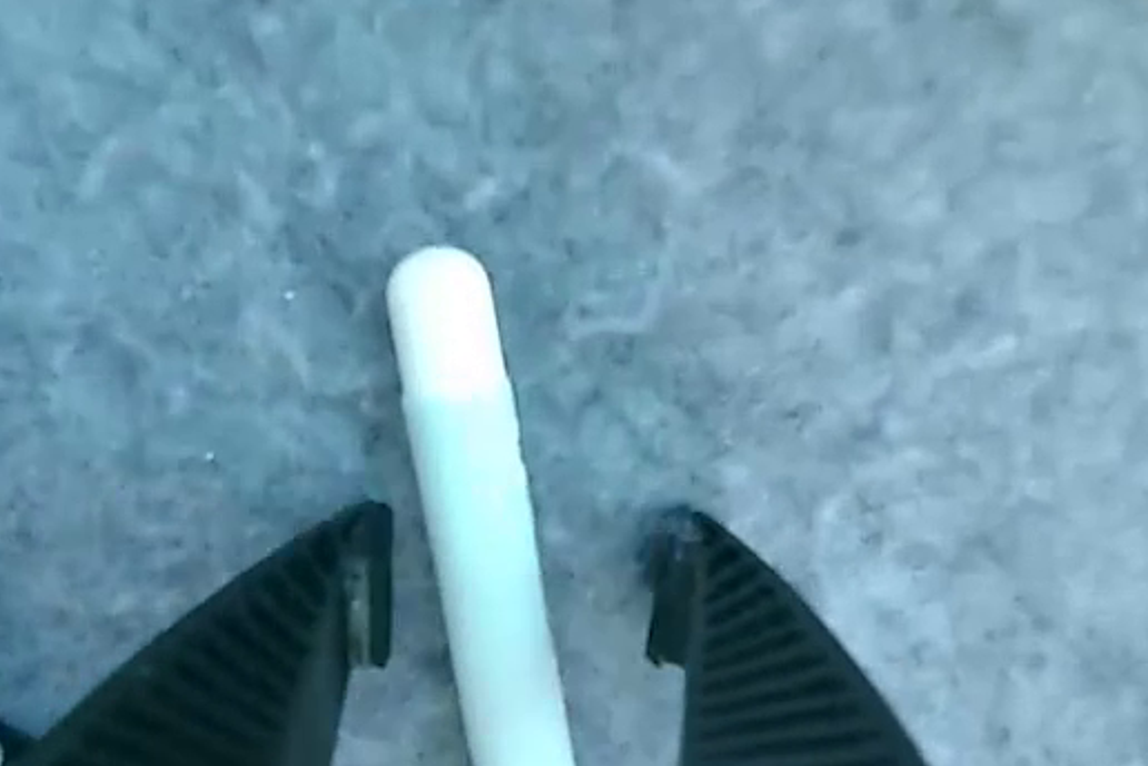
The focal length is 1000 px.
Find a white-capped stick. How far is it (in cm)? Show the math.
Position in the image: (468, 453)
Endpoints: (436, 573), (539, 557)
Apparent size = sqrt((539 - 436)^2 + (573 - 557)^2) = 104 px
Physical size: about 1.2 cm
Depth = focal length * physical size / apparent size = 1000 * 1.2 / 104 = 11.5 cm
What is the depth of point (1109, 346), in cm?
11.3
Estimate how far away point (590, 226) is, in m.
0.11
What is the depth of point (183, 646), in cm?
9.8
